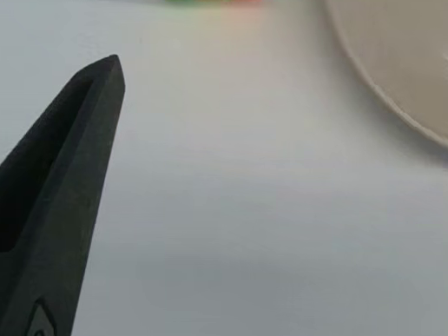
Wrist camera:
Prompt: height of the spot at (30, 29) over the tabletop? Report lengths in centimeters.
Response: 0.0

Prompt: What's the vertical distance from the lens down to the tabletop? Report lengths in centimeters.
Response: 29.8

